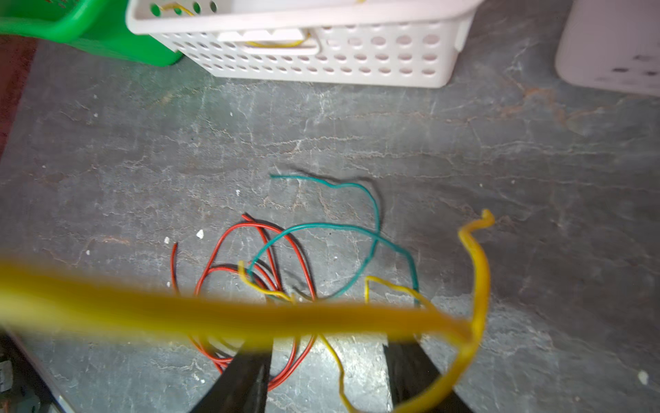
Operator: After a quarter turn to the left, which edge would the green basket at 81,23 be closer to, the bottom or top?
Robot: Bottom
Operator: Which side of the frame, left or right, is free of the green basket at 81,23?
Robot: Right
